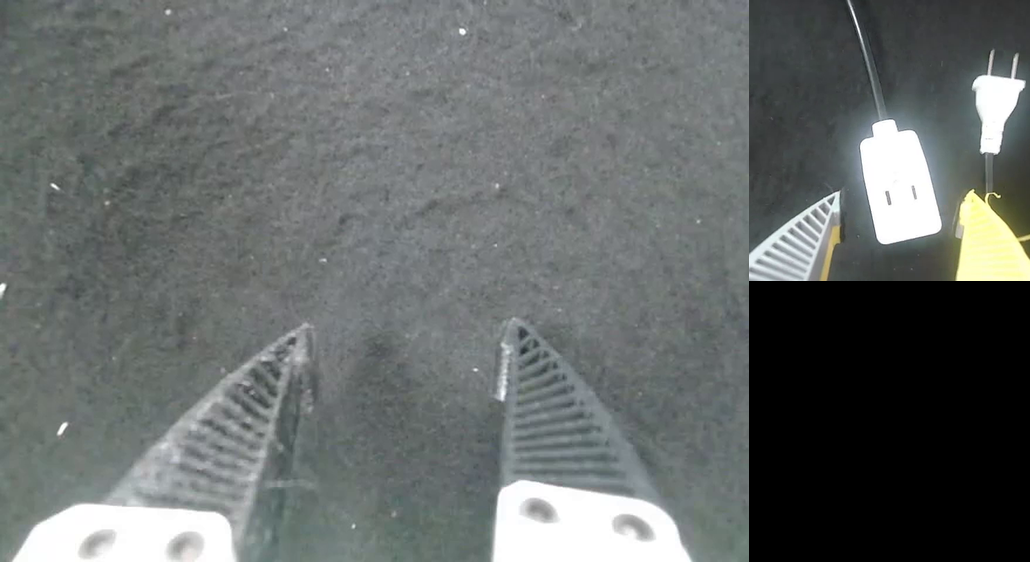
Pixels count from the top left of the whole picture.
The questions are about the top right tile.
[request] What's the 3D distance the white outlet socket near (899, 191) to the loose white two-prong plug near (997, 106)?
1) 13.0 cm 2) 7.1 cm
[reply] 2
[request] Confirm or deny: the white outlet socket near (899, 191) is wider than 4.9 cm.
1) Yes 2) No
[reply] 2
[request] How far does the white outlet socket near (899, 191) extend at its longest?
1) 5.5 cm 2) 3.6 cm 3) 8.5 cm 4) 2.3 cm
[reply] 1
[request] Estimate the distance between the camera and the white outlet socket near (899, 191).
1) 9.6 cm 2) 20.0 cm 3) 13.8 cm 4) 6.6 cm
[reply] 3
